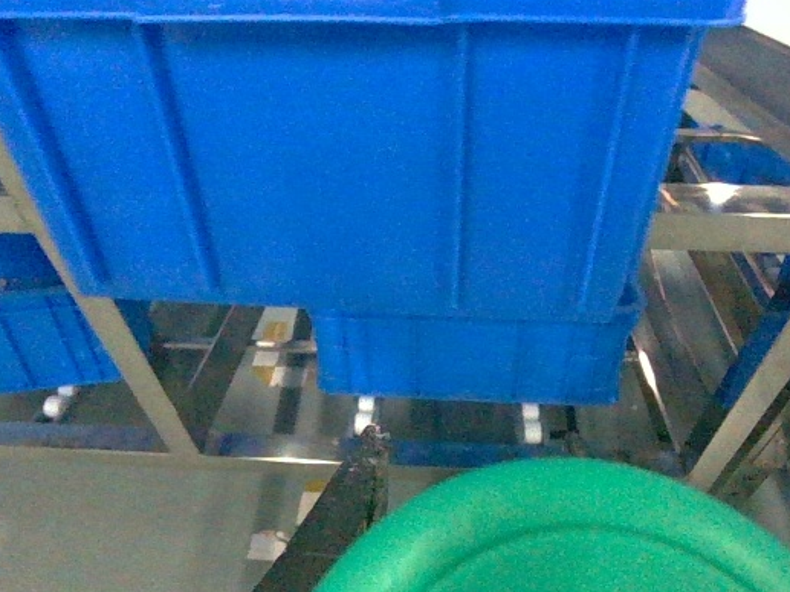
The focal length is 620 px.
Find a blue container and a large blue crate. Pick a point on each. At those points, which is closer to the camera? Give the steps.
Blue container: at (405, 123), depth ≈ 26.8 cm
Large blue crate: at (0, 328), depth ≈ 80.2 cm
Comparison: 26.8 < 80.2
Answer: blue container
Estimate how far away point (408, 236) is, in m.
0.308
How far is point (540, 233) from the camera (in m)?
0.300
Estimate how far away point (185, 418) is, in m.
0.749
